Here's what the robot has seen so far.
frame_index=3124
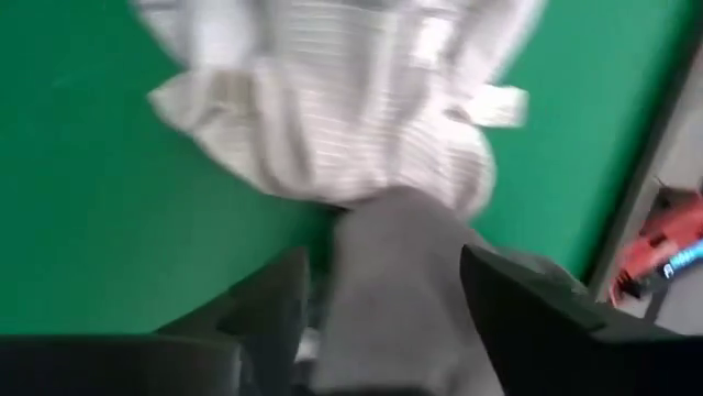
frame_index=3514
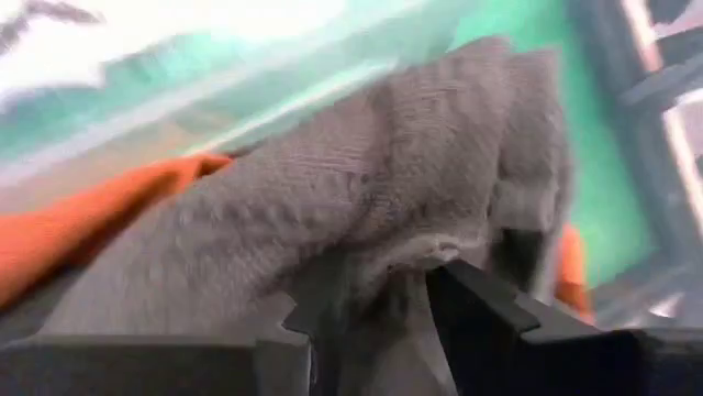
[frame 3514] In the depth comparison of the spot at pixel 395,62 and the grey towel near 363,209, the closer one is the grey towel near 363,209.
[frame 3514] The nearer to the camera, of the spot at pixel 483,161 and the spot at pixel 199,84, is the spot at pixel 483,161.
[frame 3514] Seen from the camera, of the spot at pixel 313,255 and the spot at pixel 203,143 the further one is the spot at pixel 203,143.
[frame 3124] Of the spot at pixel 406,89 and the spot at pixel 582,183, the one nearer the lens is the spot at pixel 406,89.
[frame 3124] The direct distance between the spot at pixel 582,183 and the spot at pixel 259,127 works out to 323 mm.
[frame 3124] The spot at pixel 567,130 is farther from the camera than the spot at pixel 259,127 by 93 mm.
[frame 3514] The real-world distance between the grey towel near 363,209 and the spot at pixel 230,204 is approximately 36 mm.
